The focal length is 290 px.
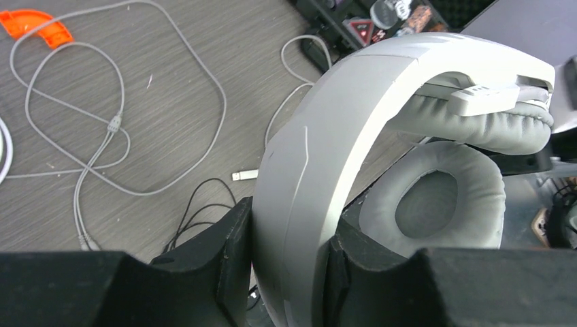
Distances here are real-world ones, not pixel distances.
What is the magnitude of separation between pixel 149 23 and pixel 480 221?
532 millimetres

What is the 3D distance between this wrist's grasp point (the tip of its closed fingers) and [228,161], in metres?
0.368

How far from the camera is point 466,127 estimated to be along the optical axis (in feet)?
0.438

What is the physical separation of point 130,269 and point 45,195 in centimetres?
49.2

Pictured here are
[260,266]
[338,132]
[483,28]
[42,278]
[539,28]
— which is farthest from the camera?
[483,28]

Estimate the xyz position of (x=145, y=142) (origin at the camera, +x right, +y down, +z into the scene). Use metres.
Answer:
(-0.225, -0.037, 0.461)

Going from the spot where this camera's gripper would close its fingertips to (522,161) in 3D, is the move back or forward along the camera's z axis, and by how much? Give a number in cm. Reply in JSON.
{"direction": "forward", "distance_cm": 12.2}

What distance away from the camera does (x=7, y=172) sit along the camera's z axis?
0.398 metres

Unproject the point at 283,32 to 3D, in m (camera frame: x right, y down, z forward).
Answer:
(-0.010, -0.254, 0.561)

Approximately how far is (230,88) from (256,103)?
52 mm

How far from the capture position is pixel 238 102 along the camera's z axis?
518 millimetres

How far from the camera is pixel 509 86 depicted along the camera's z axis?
0.122m

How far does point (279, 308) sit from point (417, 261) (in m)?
0.084

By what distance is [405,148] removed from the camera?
63.5cm

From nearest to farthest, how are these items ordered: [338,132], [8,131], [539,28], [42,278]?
1. [42,278]
2. [338,132]
3. [8,131]
4. [539,28]

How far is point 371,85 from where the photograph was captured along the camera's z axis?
97mm

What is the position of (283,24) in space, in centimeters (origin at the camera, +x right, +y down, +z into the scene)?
(-1.0, -26.9, 56.2)

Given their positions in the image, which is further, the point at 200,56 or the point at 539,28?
the point at 539,28

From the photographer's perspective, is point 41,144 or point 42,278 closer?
point 42,278

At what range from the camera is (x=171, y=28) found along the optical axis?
19.34 inches

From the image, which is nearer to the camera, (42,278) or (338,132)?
(42,278)

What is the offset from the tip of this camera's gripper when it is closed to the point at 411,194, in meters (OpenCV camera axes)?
(0.089, 0.003, 0.055)

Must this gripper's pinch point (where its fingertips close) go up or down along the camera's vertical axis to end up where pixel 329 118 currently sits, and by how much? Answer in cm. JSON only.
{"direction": "up", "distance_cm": 3.3}

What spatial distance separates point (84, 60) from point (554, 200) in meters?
1.092

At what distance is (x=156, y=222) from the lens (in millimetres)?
456

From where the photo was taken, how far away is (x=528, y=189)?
0.745m

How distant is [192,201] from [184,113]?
146mm
